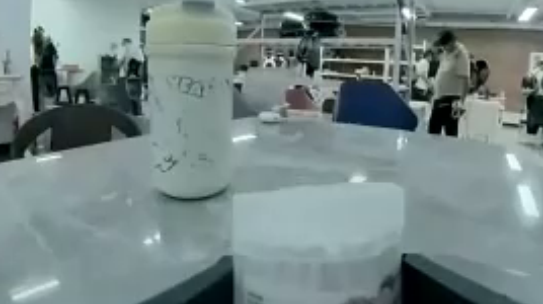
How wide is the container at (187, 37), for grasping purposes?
7.9cm
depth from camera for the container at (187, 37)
25.0cm
